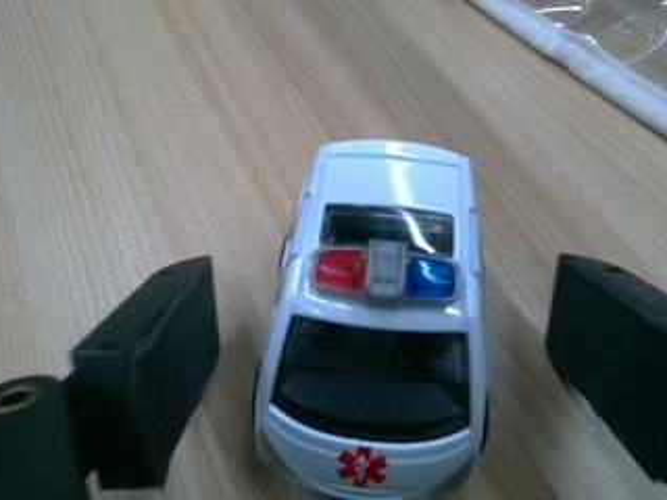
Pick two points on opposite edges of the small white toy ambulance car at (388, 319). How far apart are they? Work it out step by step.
Real size ≈ 3.3 cm
Edge pixels: (272, 319), (482, 319)
Size in pixels = 482 - 272 = 210 px
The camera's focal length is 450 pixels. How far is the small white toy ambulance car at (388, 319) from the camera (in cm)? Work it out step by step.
Distance from the camera = focal length × real size / size in pixels = 450 × 3.3 / 210 = 7.1 cm
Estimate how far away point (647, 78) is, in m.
0.142
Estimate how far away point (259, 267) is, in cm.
11.5
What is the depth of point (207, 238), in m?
0.119
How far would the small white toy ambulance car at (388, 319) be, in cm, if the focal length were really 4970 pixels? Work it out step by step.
Distance from the camera = focal length × real size / size in pixels = 4970 × 3.3 / 210 = 78.1 cm
